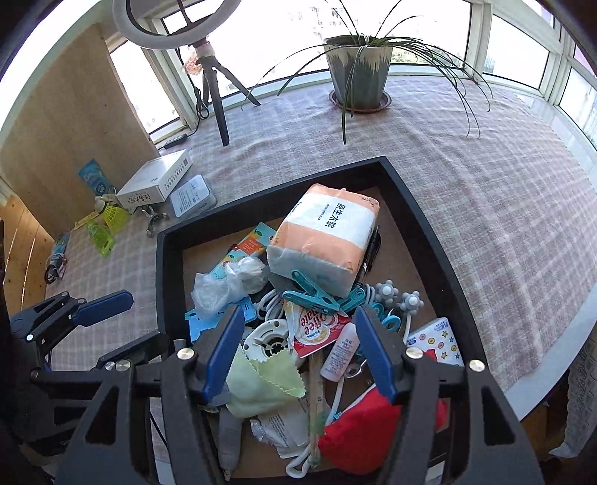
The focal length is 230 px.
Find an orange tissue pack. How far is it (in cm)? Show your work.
Position in the image: (325, 239)
Edge pixels: (283, 220), (365, 252)
Size in the image = √((365 − 283)² + (252 − 220)²) = 88 px
True size ≈ 8.1 cm
Distance from the camera = focal length × true size / size in the image = 230 × 8.1 / 88 = 21.2 cm
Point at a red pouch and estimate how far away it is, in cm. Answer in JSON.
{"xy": [362, 429], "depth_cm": 12.4}
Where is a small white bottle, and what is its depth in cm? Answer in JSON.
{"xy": [341, 354], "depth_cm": 18.0}
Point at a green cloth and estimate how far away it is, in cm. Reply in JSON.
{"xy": [261, 384], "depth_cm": 16.5}
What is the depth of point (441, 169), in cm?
29.7
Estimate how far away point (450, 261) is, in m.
0.239
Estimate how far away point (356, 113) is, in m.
0.384
